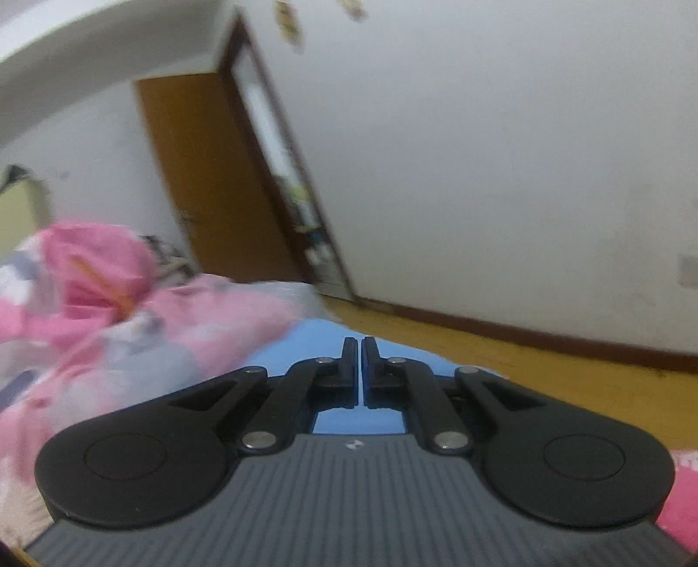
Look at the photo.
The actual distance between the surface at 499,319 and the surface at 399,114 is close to 82.1 cm.
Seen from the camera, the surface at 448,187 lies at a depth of 101.8 cm.
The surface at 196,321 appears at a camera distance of 44.5 cm.
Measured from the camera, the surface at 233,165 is 216.5 cm away.
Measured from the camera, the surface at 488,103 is 73.3 cm away.
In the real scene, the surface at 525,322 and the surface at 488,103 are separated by 73.8 cm, point to point.
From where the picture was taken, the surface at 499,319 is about 113.2 cm away.
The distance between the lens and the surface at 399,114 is 100.1 cm.
